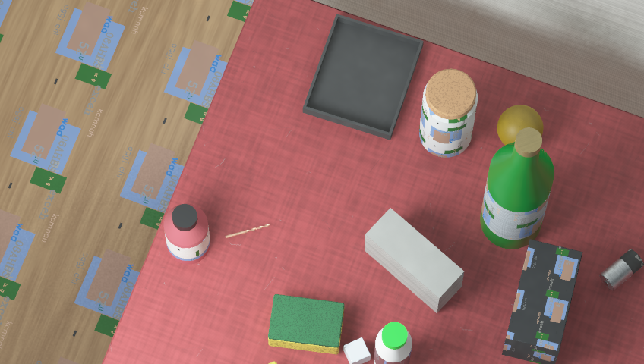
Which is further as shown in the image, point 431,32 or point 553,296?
point 431,32

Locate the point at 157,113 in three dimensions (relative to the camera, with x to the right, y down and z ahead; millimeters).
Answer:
(-256, -107, 4364)

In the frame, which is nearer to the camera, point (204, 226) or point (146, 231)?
point (204, 226)

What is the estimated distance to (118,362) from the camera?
11.079 ft

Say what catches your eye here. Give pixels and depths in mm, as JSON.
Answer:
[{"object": "tray", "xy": [363, 76], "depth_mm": 3489}, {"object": "box", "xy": [542, 302], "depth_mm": 3320}]

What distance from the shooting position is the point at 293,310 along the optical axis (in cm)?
335.8

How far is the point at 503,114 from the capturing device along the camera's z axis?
3431 millimetres

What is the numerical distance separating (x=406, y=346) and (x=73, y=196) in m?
1.16

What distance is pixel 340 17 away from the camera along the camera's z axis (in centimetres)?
349.9

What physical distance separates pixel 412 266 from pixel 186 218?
0.28 metres

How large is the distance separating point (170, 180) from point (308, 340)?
3.364ft

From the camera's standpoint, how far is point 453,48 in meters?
3.78

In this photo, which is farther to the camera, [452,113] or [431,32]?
[431,32]

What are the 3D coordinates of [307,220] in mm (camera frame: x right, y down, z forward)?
(-18, 47, 3434)

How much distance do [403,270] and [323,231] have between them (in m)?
0.13

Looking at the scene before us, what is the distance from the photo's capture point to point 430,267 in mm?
3345

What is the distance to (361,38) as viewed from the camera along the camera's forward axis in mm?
3505

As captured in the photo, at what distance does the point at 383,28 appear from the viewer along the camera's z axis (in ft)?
11.46
